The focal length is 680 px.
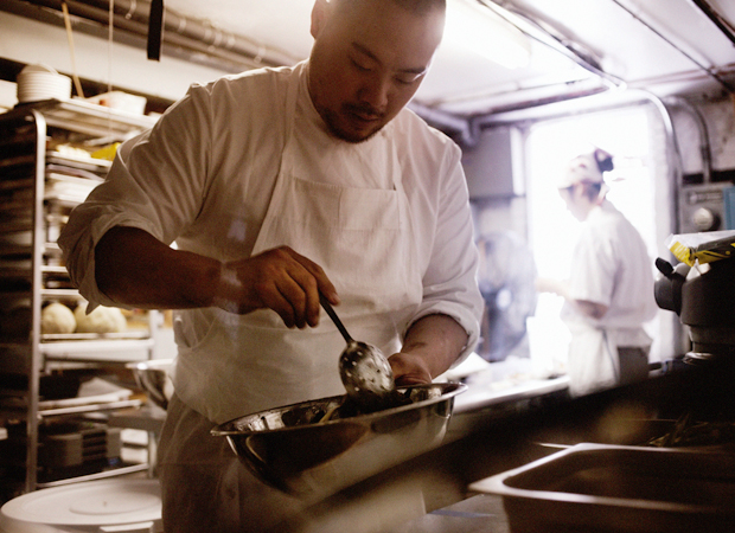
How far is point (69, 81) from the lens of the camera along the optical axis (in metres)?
3.02

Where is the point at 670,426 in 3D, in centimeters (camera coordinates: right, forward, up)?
(56, 124, -29)

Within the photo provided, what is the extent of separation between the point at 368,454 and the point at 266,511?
19.6 inches

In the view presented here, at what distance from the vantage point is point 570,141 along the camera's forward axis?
618cm

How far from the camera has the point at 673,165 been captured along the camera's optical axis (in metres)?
5.54

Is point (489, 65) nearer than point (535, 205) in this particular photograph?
Yes

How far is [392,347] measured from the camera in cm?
133

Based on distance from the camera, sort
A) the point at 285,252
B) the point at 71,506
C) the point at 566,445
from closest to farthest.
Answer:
the point at 285,252 → the point at 566,445 → the point at 71,506

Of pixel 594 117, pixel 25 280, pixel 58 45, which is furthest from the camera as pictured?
pixel 594 117

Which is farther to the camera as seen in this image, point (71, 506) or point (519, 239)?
point (519, 239)

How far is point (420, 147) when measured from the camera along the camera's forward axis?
1.40 meters

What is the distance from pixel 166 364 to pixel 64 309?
0.99 metres

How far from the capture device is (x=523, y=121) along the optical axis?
6230 mm

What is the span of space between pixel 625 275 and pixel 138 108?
2.62 m

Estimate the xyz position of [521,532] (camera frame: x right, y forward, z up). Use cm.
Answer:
(14, 61, -24)

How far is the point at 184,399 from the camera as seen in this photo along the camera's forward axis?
1209 millimetres

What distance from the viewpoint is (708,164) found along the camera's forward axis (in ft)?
17.7

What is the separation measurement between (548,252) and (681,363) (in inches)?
172

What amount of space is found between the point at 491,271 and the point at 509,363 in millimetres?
1174

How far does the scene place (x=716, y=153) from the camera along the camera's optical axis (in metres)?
5.46

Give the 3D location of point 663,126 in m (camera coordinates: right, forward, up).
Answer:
(2.46, 5.64, 1.17)

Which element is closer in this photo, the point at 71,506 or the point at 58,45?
the point at 71,506

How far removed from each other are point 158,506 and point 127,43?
291 cm
